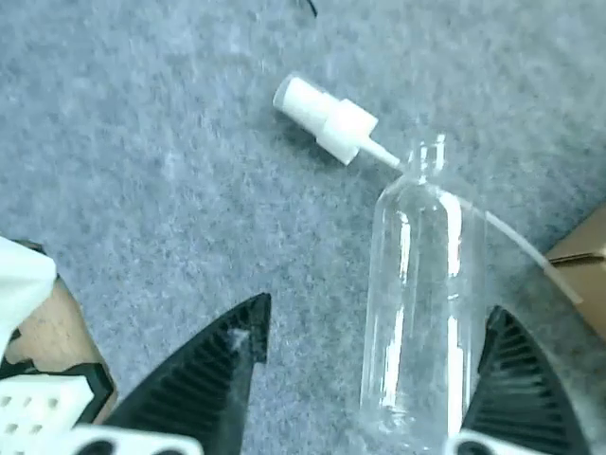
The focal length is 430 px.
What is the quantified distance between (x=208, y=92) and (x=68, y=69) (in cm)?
6.7

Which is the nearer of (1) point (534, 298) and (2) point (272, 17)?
(1) point (534, 298)

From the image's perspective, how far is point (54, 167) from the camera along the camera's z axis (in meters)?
0.190

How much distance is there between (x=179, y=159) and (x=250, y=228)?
4.5cm

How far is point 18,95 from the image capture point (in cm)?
19.6

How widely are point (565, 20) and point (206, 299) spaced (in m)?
0.209

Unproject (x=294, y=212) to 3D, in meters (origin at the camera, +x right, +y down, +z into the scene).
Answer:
(-0.008, -0.007, 0.185)

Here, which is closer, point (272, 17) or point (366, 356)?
point (366, 356)

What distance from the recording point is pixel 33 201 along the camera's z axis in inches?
7.37

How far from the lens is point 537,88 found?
19.5 cm

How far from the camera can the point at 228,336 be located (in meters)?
0.107

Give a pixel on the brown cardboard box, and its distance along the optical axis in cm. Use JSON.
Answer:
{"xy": [582, 250], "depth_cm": 15.0}

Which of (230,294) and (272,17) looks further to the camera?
(272,17)

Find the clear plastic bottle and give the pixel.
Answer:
(417,285)

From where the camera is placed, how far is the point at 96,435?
0.071 meters

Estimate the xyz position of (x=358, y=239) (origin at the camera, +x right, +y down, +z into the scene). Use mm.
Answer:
(19, 5, 182)

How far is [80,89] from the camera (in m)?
0.196

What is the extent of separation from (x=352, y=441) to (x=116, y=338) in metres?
0.104

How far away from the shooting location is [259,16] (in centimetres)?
20.2
